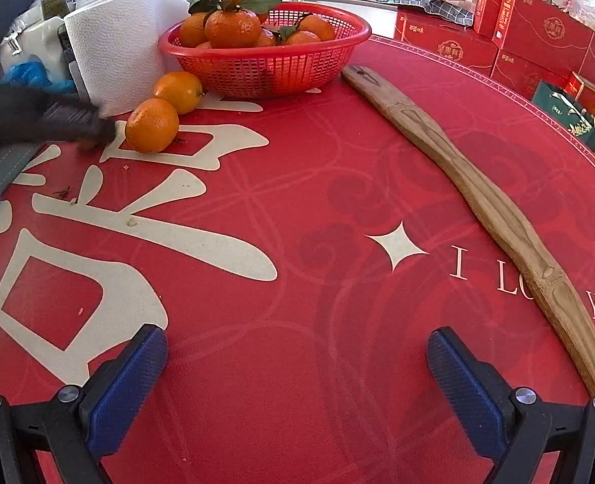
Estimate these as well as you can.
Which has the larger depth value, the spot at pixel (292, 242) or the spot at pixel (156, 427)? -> spot at pixel (292, 242)
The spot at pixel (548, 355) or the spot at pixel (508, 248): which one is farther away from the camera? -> spot at pixel (508, 248)
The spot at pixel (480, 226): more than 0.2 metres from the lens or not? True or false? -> false
